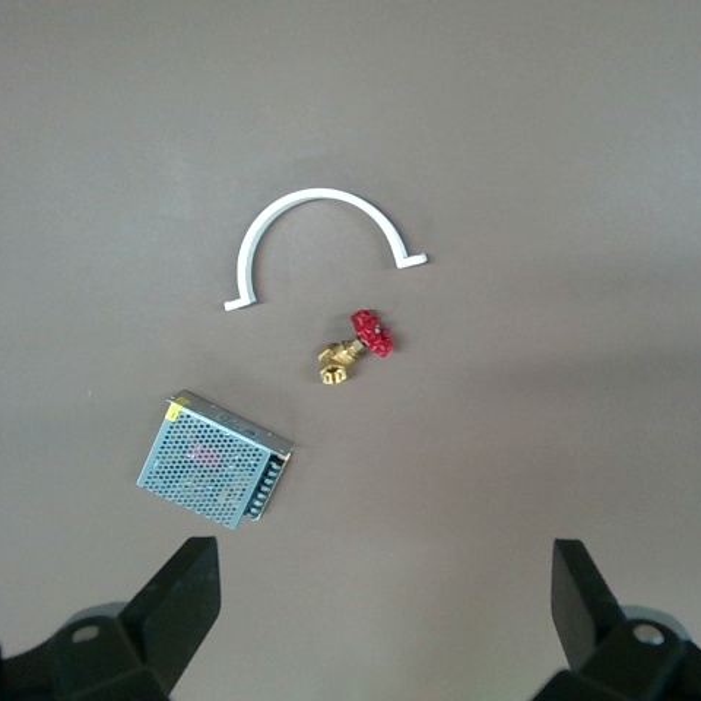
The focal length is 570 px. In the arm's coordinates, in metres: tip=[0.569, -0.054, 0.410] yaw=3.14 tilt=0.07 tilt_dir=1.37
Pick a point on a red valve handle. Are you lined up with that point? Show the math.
Red valve handle: at (373, 332)
Where the gripper would land: (416, 352)
Gap right in the picture ≈ -0.039 m
Gap up in the picture ≈ 0.026 m
Picture right, in the arm's axes = (cos(yaw), sin(yaw)) = (cos(3.14), sin(3.14)) = (-1.000, 0.002)
Picture up, in the arm's axes = (-sin(yaw), cos(yaw)) = (-0.002, -1.000)
Move = gap right × picture right + gap up × picture up = -0.039 × (-1.000, 0.002) + 0.026 × (-0.002, -1.000) = (0.039, -0.026) m
Target = tip + move = (0.569, -0.054) + (0.039, -0.026) = (0.608, -0.080) m
Distance to move = √(0.039² + (-0.026)²) = 0.047 m
Lined up (within 0.02 m)? 0.047 ≥ 0.02, so no
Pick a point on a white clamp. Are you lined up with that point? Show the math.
White clamp: at (320, 193)
Where the gripper would land: (416, 352)
Gap right in the picture ≈ -0.086 m
Gap up in the picture ≈ 0.156 m
Picture right, in the arm's axes = (cos(yaw), sin(yaw)) = (cos(3.14), sin(3.14)) = (-1.000, 0.002)
Picture up, in the arm's axes = (-sin(yaw), cos(yaw)) = (-0.002, -1.000)
Move = gap right × picture right + gap up × picture up = -0.086 × (-1.000, 0.002) + 0.156 × (-0.002, -1.000) = (0.086, -0.156) m
Target = tip + move = (0.569, -0.054) + (0.086, -0.156) = (0.655, -0.210) m
Distance to move = √(0.086² + (-0.156)²) = 0.178 m
Lined up (within 0.02 m)? 0.178 ≥ 0.02, so no
